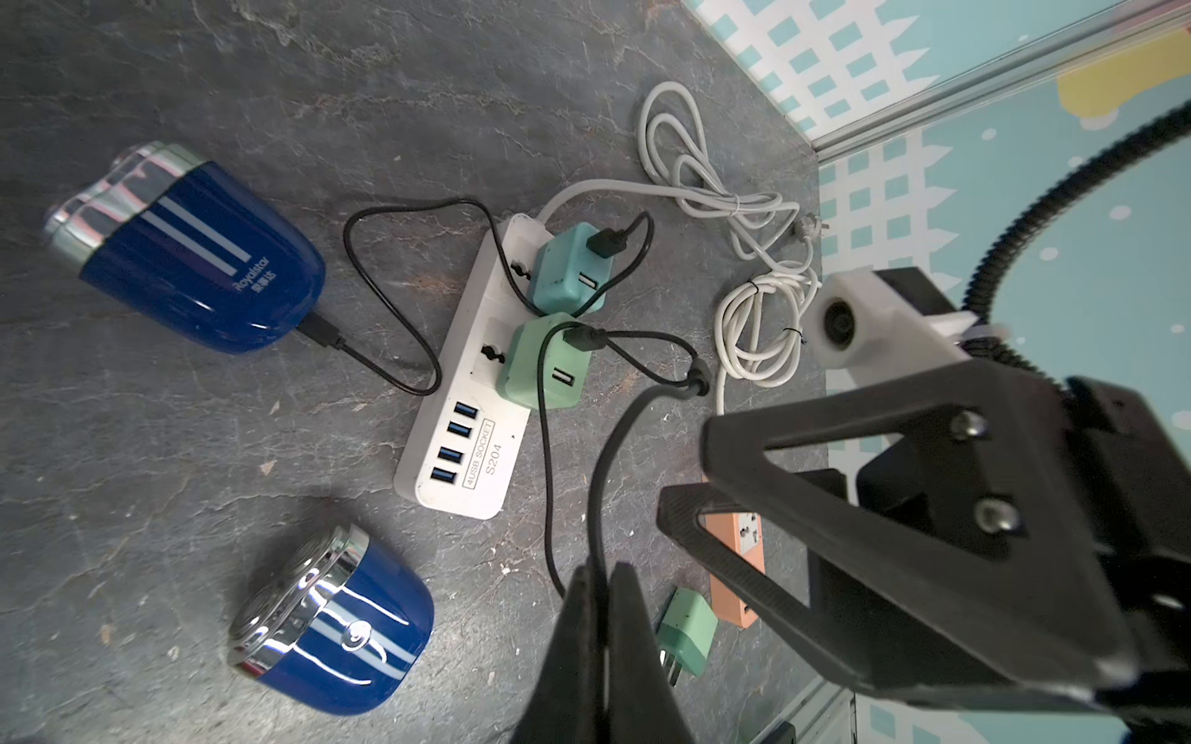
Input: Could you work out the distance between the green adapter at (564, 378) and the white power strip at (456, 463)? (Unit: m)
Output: 0.068 m.
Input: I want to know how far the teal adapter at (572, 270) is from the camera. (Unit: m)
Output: 0.209 m.
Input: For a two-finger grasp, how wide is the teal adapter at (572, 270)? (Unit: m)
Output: 0.041 m.
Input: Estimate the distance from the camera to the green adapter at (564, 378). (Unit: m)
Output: 0.200 m.
